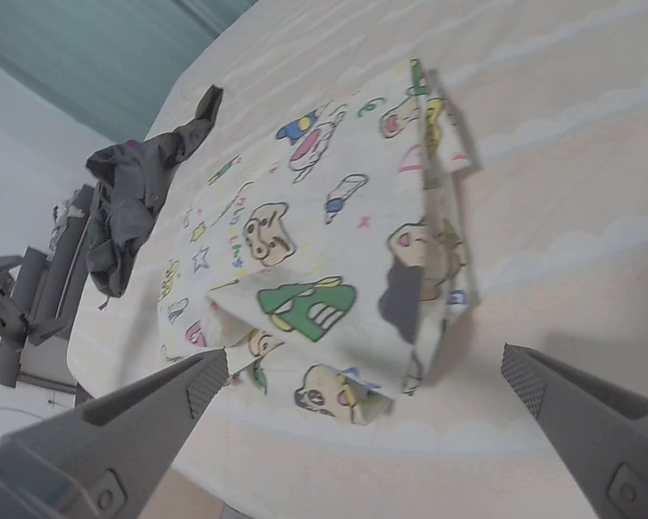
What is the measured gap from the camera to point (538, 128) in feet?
0.428

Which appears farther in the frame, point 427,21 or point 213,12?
point 213,12

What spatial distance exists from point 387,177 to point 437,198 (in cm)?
3.0

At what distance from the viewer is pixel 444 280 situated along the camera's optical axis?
132 millimetres

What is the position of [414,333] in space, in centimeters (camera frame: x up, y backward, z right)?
(-3.2, -12.1, 3.8)

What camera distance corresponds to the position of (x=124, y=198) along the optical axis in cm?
52.7

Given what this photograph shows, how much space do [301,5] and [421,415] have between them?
733 mm

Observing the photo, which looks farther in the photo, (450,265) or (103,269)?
(103,269)

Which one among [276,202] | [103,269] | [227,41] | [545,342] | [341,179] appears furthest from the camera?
[227,41]

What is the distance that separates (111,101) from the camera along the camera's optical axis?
67.73 inches

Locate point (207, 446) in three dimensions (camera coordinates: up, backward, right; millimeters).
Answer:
(-161, -229, -101)

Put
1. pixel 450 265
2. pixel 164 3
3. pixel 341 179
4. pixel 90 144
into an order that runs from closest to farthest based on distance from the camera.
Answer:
pixel 450 265 < pixel 341 179 < pixel 164 3 < pixel 90 144

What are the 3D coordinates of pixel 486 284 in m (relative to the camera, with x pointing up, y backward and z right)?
(-0.015, -0.132, 0.079)

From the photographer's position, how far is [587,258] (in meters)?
0.102

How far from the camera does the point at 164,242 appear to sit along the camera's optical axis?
443mm

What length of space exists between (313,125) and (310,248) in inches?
4.41

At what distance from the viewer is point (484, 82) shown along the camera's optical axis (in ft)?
0.528

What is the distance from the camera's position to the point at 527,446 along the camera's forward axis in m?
0.099

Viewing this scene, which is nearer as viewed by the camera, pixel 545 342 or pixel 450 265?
pixel 545 342

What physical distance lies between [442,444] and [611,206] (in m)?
0.138

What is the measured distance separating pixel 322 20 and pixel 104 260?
22.51 inches

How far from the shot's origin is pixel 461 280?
13.3cm

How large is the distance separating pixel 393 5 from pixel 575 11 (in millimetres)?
220
